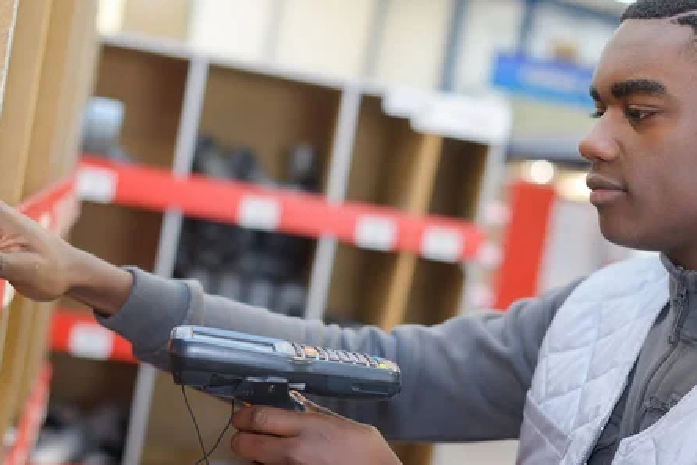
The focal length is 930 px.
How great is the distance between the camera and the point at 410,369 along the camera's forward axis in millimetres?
1630

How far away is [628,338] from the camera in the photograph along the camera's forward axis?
140 cm

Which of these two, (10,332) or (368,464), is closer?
(368,464)

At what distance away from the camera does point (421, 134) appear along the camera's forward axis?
11.1 feet

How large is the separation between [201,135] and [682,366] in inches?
107

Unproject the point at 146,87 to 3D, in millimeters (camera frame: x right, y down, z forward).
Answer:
(-786, -565, 3664)

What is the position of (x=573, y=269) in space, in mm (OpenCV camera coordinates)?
(1429, 234, 5864)

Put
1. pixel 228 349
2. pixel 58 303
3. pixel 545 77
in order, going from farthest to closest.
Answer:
pixel 545 77 → pixel 58 303 → pixel 228 349

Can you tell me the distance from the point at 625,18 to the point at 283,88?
8.28ft

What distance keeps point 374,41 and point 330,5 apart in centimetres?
90

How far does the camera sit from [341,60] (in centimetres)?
1480

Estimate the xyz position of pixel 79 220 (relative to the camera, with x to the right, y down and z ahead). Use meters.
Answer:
(-1.05, -0.05, 3.65)

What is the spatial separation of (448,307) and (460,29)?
12.2m

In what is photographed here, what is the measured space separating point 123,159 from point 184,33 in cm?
61

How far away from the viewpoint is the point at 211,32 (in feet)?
46.7

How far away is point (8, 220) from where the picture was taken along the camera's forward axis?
1.03 meters

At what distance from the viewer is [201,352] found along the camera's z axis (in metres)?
1.01

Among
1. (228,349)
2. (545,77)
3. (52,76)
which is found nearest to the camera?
(228,349)

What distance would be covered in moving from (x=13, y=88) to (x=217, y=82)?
256 cm

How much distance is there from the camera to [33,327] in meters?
2.07

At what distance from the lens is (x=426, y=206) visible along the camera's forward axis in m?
3.62

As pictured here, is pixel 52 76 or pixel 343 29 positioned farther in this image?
pixel 343 29

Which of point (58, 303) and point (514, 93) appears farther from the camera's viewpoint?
point (514, 93)
